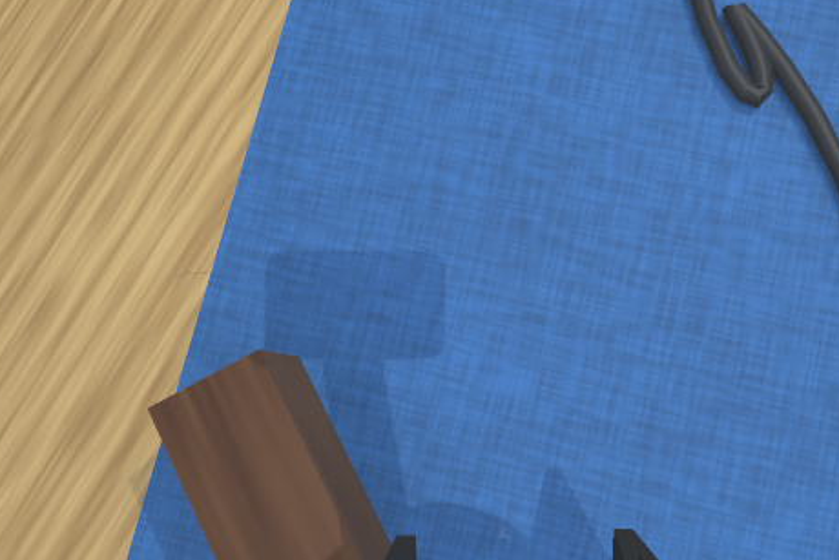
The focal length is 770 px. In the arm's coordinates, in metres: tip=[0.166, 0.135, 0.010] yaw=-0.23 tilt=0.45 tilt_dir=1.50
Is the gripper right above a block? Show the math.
Block: at (272, 491)
Where the gripper would land: (515, 507)
Error right in the picture ≈ -0.055 m
Error up in the picture ≈ 0.009 m
Picture right, in the arm's axes = (cos(yaw), sin(yaw)) = (cos(-0.23), sin(-0.23)) = (0.974, -0.228)
Picture up, in the arm's axes = (-sin(yaw), cos(yaw)) = (0.228, 0.974)
Move = error right * picture right + error up * picture up = -0.055 * (0.974, -0.228) + 0.009 * (0.228, 0.974) = (-0.052, 0.021) m
Goal = tip + move = (0.166, 0.135) + (-0.052, 0.021) = (0.114, 0.156) m
Distance to move = sqrt((-0.052)^2 + 0.021^2) = 0.056 m
Lined up (within 0.02 m)? 0.056 >= 0.02, so no
